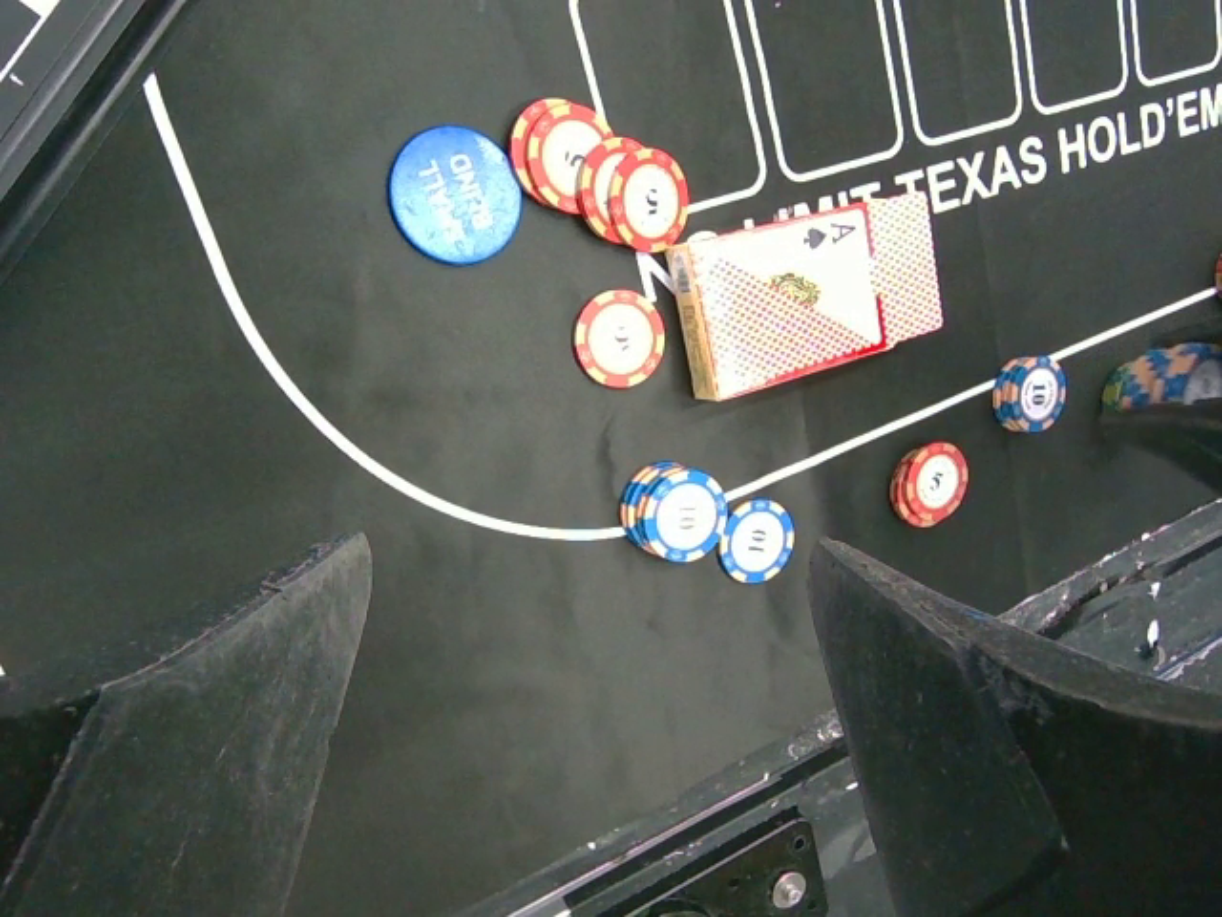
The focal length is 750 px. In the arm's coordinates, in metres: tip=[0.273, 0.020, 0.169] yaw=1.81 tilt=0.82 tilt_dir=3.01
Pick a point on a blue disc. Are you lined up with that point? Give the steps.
Blue disc: pixel (455, 195)
Spot straight below the gripper: (442, 464)
Offset right in the picture ≈ 0.005 m
Offset up in the picture ≈ 0.101 m
Picture right, in the arm's axes = (cos(yaw), sin(yaw)) = (cos(1.81), sin(1.81)) = (-0.237, 0.972)
Picture up, in the arm's axes = (-sin(yaw), cos(yaw)) = (-0.972, -0.237)
Move = offset right × picture right + offset up × picture up = 0.005 × (-0.237, 0.972) + 0.101 × (-0.972, -0.237) = (-0.099, -0.019) m
Goal = tip + move = (0.273, 0.020) + (-0.099, -0.019) = (0.174, 0.001) m
Distance to move = √((-0.099)² + (-0.019)²) = 0.101 m
Lined up (within 0.02 m)? 0.101 ≥ 0.02, so no
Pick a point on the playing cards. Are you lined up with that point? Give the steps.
Playing cards: pixel (802, 287)
Spot straight below the gripper: (442, 464)
Offset right in the picture ≈ 0.148 m
Offset up in the picture ≈ 0.073 m
Picture right, in the arm's axes = (cos(yaw), sin(yaw)) = (cos(1.81), sin(1.81)) = (-0.237, 0.972)
Picture up, in the arm's axes = (-sin(yaw), cos(yaw)) = (-0.972, -0.237)
Move = offset right × picture right + offset up × picture up = 0.148 × (-0.237, 0.972) + 0.073 × (-0.972, -0.237) = (-0.106, 0.127) m
Goal = tip + move = (0.273, 0.020) + (-0.106, 0.127) = (0.167, 0.147) m
Distance to move = √((-0.106)² + 0.127²) = 0.165 m
Lined up (within 0.02 m)? 0.165 ≥ 0.02, so no
